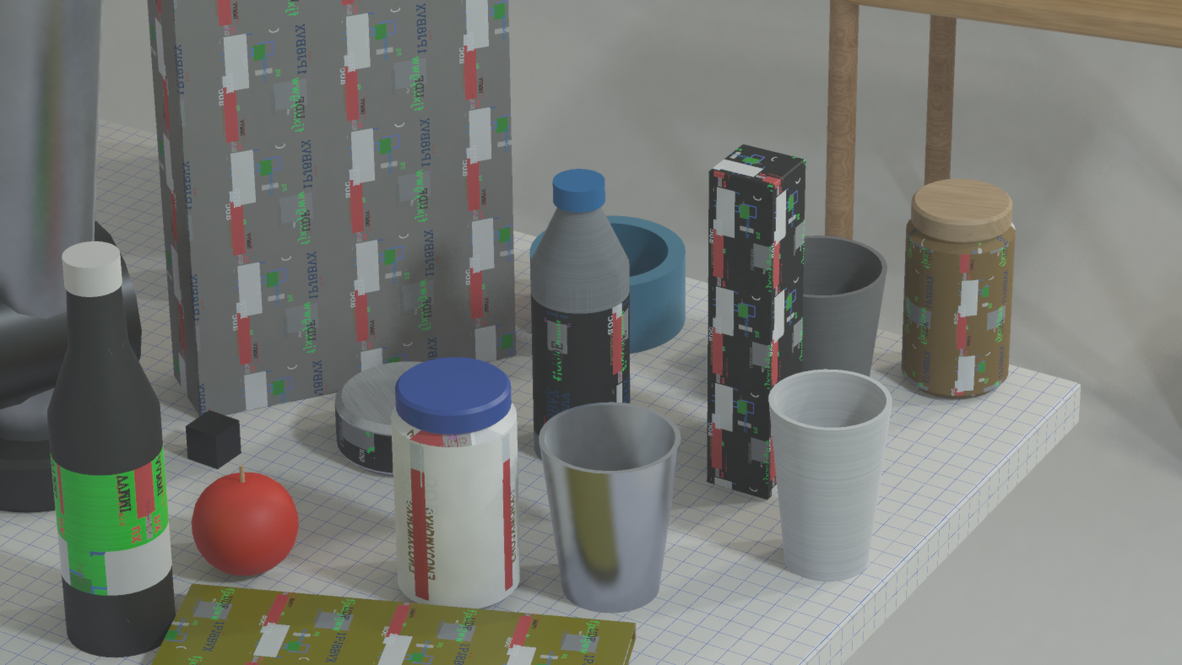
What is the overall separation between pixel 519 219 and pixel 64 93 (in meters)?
2.121

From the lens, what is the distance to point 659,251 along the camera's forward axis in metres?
2.382

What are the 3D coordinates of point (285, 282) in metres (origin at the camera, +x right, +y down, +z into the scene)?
(-0.182, -0.030, 2.253)

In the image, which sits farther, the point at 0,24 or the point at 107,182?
the point at 107,182

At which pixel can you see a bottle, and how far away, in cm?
(108,471), 199.3 cm

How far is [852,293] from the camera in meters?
2.190

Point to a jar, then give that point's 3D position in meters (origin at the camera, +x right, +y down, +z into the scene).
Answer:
(958, 289), at (0.219, -0.026, 2.246)

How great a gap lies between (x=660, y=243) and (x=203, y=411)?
31.5cm

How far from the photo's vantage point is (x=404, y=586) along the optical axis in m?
2.088

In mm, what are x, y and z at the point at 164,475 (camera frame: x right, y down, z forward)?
(-229, 77, 2026)

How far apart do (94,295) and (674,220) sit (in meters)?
2.218

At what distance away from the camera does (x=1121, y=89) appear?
4436 mm

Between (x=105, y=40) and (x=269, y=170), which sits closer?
(x=269, y=170)

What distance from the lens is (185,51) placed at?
7.085 ft

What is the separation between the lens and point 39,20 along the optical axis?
6.574 ft

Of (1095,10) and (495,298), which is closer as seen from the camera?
(495,298)

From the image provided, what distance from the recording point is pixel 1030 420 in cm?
226.5

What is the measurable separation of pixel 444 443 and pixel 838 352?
0.961ft

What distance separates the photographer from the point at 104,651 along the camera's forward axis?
204.8cm
